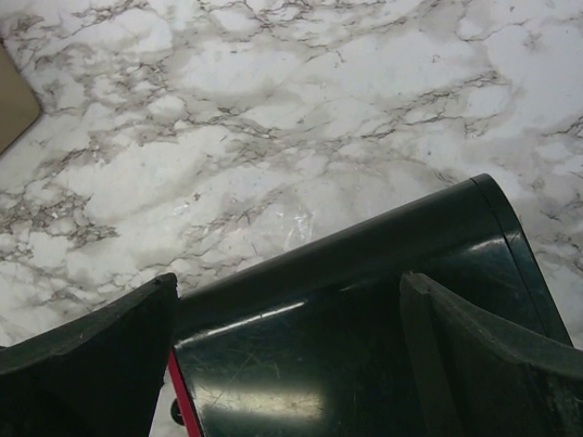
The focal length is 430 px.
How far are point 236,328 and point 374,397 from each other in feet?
0.249

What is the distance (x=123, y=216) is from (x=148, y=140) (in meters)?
0.087

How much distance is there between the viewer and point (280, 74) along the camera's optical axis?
0.421m

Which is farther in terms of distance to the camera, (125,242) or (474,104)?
(125,242)

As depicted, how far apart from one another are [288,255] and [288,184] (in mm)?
185

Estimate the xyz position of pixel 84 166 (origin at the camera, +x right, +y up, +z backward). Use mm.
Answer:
(-234, 59, -489)

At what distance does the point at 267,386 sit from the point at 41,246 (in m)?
0.406

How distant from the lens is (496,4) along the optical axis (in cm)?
36.2

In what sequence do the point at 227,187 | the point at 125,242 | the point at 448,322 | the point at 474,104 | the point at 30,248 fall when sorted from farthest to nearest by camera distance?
1. the point at 30,248
2. the point at 125,242
3. the point at 227,187
4. the point at 474,104
5. the point at 448,322

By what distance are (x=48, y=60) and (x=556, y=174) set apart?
1.816 feet

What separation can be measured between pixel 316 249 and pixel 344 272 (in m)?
0.024

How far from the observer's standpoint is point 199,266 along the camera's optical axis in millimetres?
439

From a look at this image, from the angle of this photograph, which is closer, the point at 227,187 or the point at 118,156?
the point at 227,187

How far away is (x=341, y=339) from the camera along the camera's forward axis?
203 mm

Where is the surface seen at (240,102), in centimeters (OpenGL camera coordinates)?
(-5.1, 11.7, -43.2)

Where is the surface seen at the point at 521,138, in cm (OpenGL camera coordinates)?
(19.4, 6.8, -35.1)

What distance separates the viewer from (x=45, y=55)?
0.513m

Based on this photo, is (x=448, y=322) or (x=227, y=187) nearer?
(x=448, y=322)

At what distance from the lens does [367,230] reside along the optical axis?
0.709 ft

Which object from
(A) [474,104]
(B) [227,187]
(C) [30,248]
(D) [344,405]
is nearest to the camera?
(D) [344,405]

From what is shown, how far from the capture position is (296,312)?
0.209 m

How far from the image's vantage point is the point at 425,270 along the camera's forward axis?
0.651ft

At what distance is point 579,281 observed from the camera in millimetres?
333
